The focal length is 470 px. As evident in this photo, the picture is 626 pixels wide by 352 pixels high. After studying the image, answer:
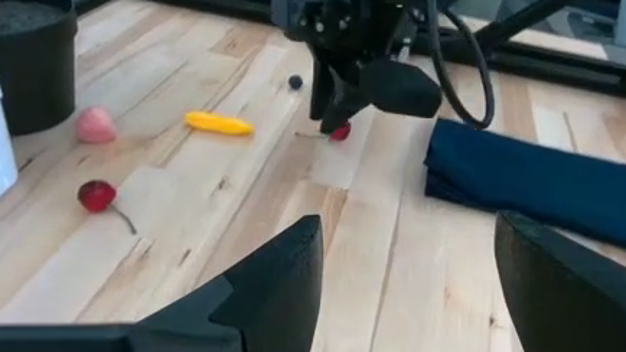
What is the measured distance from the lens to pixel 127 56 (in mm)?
554

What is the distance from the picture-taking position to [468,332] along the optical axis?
12.10 inches

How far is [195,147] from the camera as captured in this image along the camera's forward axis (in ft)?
1.43

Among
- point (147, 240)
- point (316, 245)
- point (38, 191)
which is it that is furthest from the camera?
point (38, 191)

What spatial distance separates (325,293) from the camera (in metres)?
0.33

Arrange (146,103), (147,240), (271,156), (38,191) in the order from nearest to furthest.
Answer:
(147,240), (38,191), (271,156), (146,103)

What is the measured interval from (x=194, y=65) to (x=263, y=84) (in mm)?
87

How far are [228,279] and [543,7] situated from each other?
594mm

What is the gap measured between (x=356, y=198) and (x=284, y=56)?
0.26 metres

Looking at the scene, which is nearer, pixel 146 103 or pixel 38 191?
pixel 38 191

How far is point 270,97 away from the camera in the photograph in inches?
20.19

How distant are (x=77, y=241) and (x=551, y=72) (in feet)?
1.88

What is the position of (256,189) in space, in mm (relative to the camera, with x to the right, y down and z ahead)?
(-46, 11, 400)

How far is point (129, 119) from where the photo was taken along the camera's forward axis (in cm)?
46.3

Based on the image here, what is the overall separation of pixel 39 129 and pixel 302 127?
0.23 meters

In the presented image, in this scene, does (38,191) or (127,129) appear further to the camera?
(127,129)

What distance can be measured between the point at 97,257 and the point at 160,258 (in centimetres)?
4.2

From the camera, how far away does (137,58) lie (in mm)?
553

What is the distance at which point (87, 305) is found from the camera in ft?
1.02

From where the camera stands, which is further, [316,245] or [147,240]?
[147,240]

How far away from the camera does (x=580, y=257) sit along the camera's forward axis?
0.248 ft

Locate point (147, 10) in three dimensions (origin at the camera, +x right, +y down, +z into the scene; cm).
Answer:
(-22.6, -22.8, 65.9)

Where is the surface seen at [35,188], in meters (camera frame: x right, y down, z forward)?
(-0.213, 0.009, 0.385)
